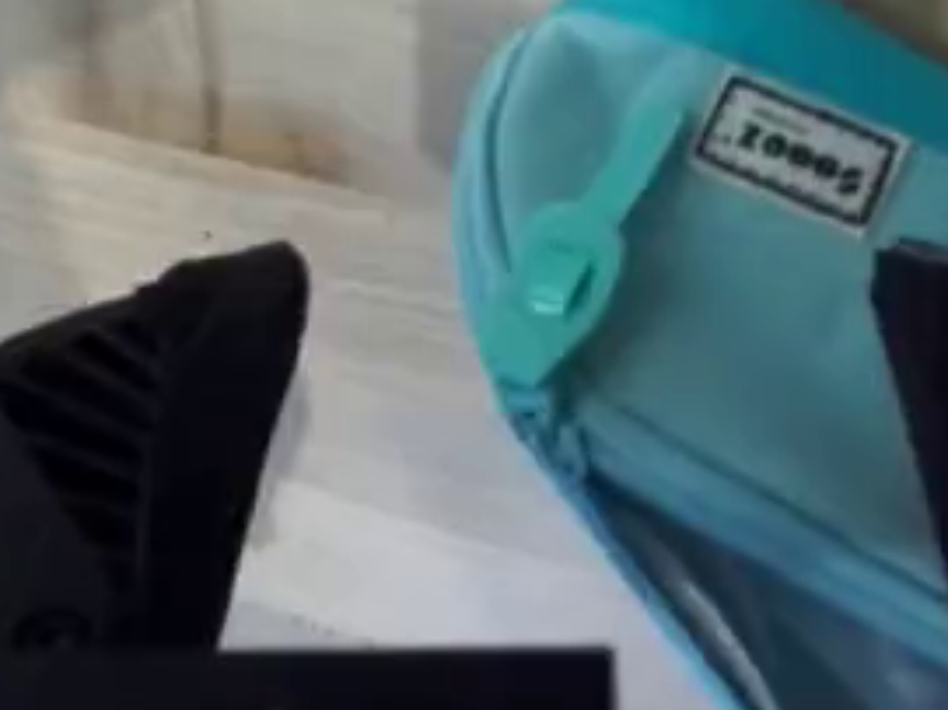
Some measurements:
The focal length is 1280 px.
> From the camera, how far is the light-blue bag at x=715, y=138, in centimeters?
Around 21.1 centimeters.
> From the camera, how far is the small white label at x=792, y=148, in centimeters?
Around 21.1 centimeters.
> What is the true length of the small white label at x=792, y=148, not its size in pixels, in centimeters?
I'd put the small white label at x=792, y=148 at 3.1 centimeters.
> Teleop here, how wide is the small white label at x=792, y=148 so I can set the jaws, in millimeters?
My estimate is 17 millimeters.
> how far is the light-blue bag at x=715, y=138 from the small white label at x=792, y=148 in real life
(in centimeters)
I'd say 1.3 centimeters.
